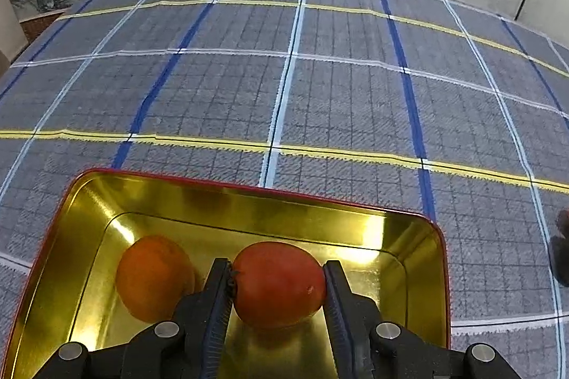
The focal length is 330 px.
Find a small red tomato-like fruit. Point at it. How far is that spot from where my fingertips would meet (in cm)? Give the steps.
Where the fingertips would meet: at (274, 268), depth ~ 13.1 cm
Small red tomato-like fruit: at (281, 287), depth ~ 10.0 cm
Forward = object depth - fingertip depth = 10.0 - 13.1 = -3.1 cm
Right of the fingertips ~ 0.2 cm
Down from the fingertips ~ -0.2 cm
Total distance = sqrt(forward**2 + right**2 + down**2) = sqrt((-3.1)**2 + 0.2**2 + (-0.2)**2) = 3.1 cm
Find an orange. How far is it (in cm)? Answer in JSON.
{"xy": [155, 275], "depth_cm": 12.9}
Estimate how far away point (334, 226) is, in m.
0.155
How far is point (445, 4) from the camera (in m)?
0.375
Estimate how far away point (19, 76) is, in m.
0.278
